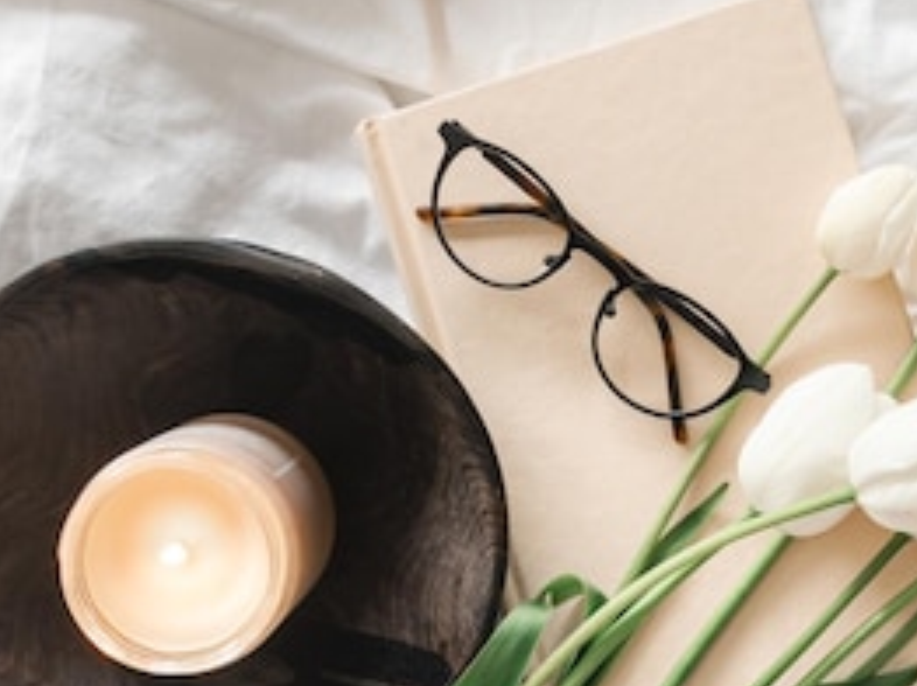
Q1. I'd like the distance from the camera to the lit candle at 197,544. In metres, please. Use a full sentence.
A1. The lit candle at 197,544 sits 0.930m from the camera.

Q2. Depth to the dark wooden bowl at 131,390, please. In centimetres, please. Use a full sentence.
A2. Relative to the camera, the dark wooden bowl at 131,390 sits at a depth of 97.7cm.

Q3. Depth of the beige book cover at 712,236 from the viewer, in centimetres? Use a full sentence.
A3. The distance from the camera to the beige book cover at 712,236 is 105.8cm.

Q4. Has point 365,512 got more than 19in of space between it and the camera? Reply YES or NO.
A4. YES.

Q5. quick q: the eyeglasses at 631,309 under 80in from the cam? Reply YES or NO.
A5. YES.

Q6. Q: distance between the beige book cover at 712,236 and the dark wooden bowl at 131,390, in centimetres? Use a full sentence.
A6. The estimated distance from the dark wooden bowl at 131,390 to the beige book cover at 712,236 is 19.8cm.

